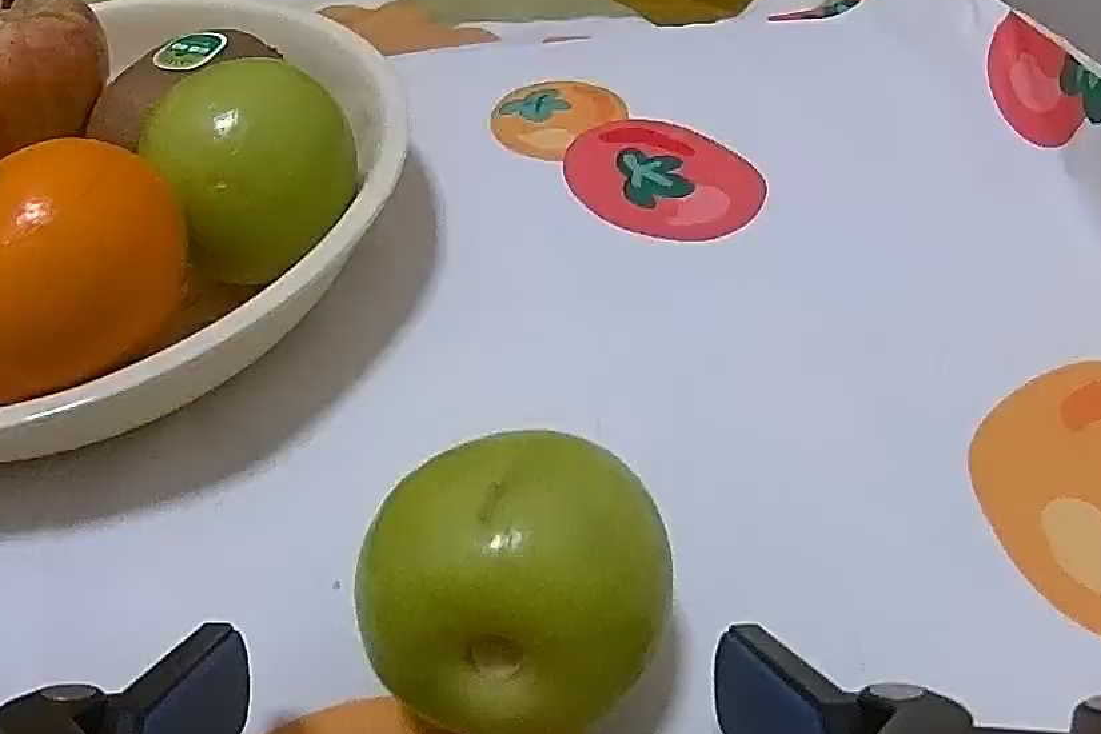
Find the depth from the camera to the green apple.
Around 14.6 cm.
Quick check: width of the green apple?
Around 5.0 cm.
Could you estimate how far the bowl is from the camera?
Around 18.8 cm.
